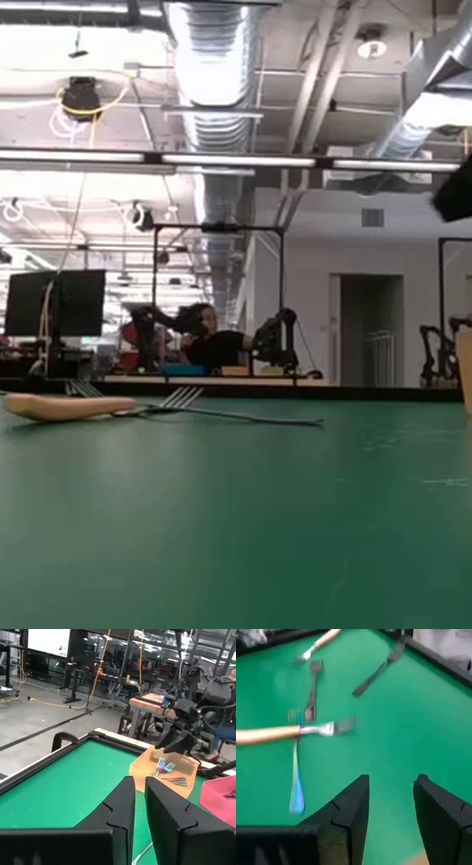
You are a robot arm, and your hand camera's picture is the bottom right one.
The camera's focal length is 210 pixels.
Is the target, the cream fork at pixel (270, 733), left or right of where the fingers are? Left.
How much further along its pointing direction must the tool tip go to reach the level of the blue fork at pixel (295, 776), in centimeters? 17 cm.
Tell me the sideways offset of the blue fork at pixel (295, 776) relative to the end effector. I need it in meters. Left: 0.12 m.
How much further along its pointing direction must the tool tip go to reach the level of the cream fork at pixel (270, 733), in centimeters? 23 cm.
